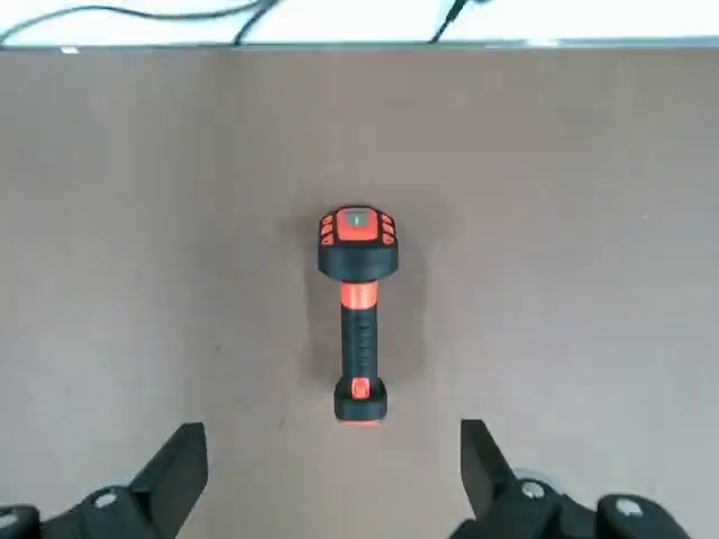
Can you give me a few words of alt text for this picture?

Handheld device between robot gripper fingers

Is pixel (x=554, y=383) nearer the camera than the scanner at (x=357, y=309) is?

Nope.

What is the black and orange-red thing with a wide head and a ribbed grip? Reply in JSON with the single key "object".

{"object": "handheld scanner"}

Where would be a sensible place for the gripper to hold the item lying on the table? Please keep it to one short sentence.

Grip it around the narrow middle section, between the two wider ends.

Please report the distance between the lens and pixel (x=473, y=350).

447 millimeters.

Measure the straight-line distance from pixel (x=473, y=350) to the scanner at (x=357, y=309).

146 millimeters.

